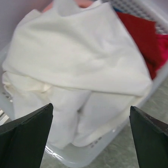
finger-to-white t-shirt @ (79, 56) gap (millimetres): 101
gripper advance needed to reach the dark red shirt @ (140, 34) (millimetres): 183
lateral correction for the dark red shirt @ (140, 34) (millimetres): 88 right
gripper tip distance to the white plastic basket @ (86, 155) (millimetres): 153
